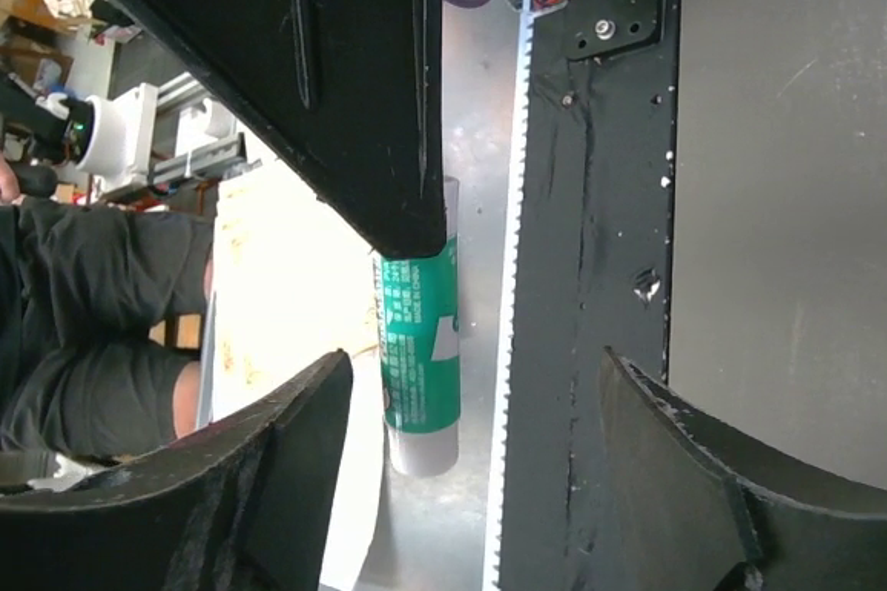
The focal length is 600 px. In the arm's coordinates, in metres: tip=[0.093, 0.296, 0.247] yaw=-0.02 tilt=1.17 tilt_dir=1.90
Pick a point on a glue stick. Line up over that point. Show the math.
Glue stick: pixel (415, 287)
Going straight down, the gripper lands at: (476, 366)
Offset right in the image ≈ 0.005 m (measured in the arm's xy plane; from this camera angle, the point appears left of the landing spot)
Offset up in the image ≈ 0.016 m
Image right, in the arm's axes = (cos(yaw), sin(yaw)) = (cos(-0.02), sin(-0.02)) = (1.000, -0.020)
Image up, in the arm's axes = (-sin(yaw), cos(yaw)) = (0.020, 1.000)
Move = offset right × image right + offset up × image up = 0.005 × (1.000, -0.020) + 0.016 × (0.020, 1.000) = (0.005, 0.016) m
Target = tip + move = (0.093, 0.296) + (0.005, 0.016) = (0.098, 0.312) m
Length of the move = √(0.005² + 0.016²) = 0.017 m
Lined up before moving (within 0.02 m)? 0.017 < 0.02, so yes
